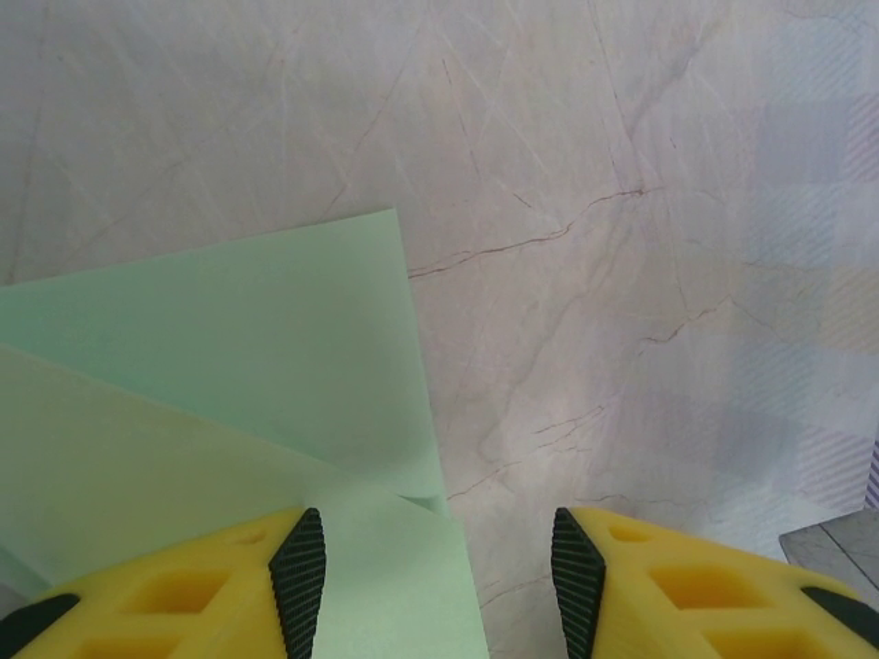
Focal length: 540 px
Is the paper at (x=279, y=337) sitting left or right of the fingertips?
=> Confirmed: left.
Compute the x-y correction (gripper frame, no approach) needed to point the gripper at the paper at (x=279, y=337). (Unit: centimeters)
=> The gripper should go 2.5 centimeters to the left and 3.4 centimeters up.
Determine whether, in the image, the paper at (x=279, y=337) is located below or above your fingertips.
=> In the image, the paper at (x=279, y=337) is above the fingertips.
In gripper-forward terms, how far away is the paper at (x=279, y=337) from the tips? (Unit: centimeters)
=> That'd be 0.9 centimeters.
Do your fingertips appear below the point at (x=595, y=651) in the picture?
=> No.
